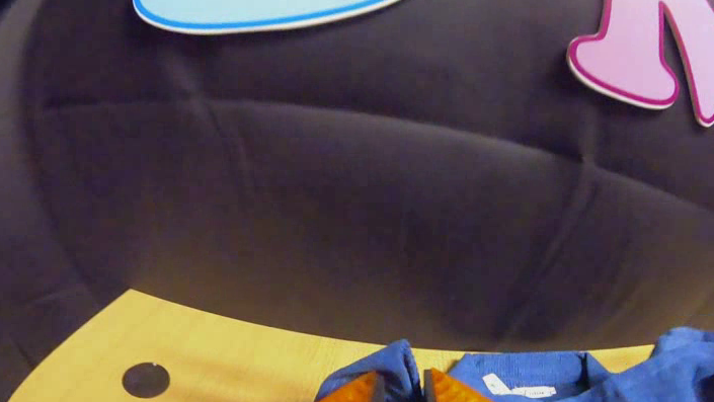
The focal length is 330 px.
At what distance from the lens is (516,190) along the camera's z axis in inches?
9.06

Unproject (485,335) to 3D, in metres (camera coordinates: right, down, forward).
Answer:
(0.133, 0.159, 0.291)

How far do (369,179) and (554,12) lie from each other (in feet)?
0.70

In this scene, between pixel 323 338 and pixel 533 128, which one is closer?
pixel 533 128

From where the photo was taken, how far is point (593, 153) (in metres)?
0.21

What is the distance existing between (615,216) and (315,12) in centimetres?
31.0

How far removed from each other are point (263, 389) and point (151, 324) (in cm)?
18.6

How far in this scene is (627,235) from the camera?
0.23 meters

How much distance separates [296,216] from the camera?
269 millimetres

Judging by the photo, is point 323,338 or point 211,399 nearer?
point 211,399

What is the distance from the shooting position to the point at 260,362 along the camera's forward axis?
0.933 ft

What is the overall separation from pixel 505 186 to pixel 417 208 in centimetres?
7.2

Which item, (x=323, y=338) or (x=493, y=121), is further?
(x=323, y=338)

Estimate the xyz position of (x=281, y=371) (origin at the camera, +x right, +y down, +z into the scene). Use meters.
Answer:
(-0.082, 0.189, 0.276)

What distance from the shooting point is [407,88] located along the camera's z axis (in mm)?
218

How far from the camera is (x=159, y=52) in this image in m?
0.23

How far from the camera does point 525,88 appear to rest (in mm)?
202
